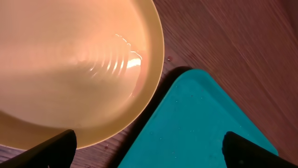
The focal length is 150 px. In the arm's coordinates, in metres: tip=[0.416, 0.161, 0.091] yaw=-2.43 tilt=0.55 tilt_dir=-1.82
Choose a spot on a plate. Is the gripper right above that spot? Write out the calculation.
Plate: pixel (70, 61)
Spot straight below the gripper: (112, 101)
Error right in the picture ≈ -0.041 m
Error up in the picture ≈ 0.047 m
Picture right, in the arm's axes = (cos(yaw), sin(yaw)) = (cos(-2.43), sin(-2.43)) = (-0.757, -0.653)
Picture up, in the arm's axes = (-sin(yaw), cos(yaw)) = (0.653, -0.757)
Move = error right × picture right + error up × picture up = -0.041 × (-0.757, -0.653) + 0.047 × (0.653, -0.757) = (0.062, -0.009) m
New position = tip + move = (0.416, 0.161) + (0.062, -0.009) = (0.478, 0.152) m
Length of the move = √(0.062² + (-0.009)²) = 0.063 m
Lined up (within 0.02 m)? 0.063 ≥ 0.02, so no
